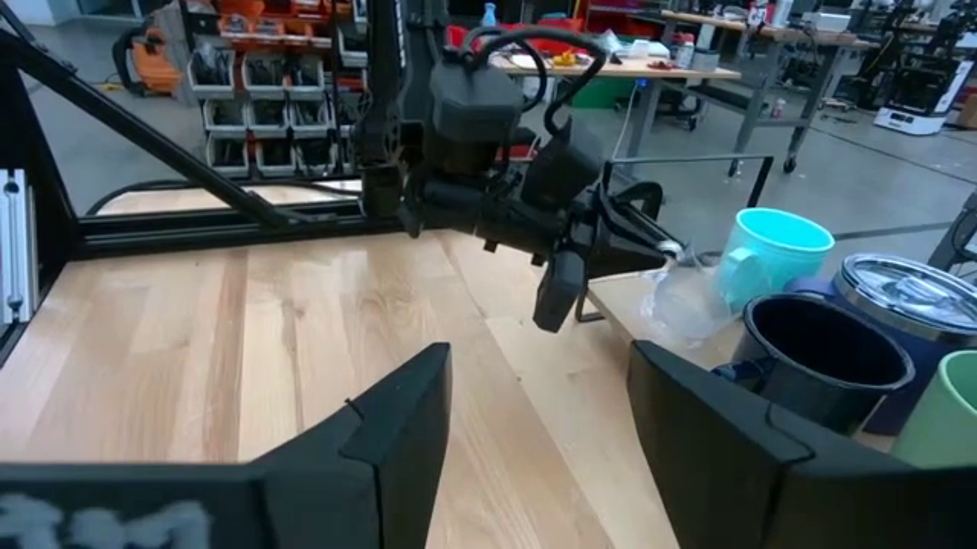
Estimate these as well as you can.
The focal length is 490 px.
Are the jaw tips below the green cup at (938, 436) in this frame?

No.

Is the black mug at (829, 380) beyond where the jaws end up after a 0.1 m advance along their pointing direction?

Yes

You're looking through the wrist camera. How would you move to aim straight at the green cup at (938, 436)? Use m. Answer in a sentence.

To line the gripper up with the green cup at (938, 436), it should move 0.214 m right and 0.106 m down.

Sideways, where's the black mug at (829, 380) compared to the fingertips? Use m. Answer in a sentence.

The lateral offset of the black mug at (829, 380) from the gripper fingertips is 0.192 m right.

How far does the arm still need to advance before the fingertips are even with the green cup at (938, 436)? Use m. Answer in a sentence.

The approach depth from the fingertips to the green cup at (938, 436) is about 0.106 m.

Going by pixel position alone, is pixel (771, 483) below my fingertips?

Yes.

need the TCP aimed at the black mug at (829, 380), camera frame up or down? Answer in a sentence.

In the camera picture, the jaws need to travel toward the black mug at (829, 380) by going down.

